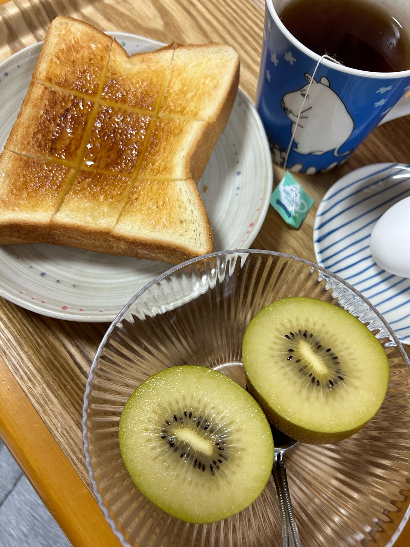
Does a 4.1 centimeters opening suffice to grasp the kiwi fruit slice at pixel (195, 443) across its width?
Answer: No
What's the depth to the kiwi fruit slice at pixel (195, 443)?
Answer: 210 millimeters
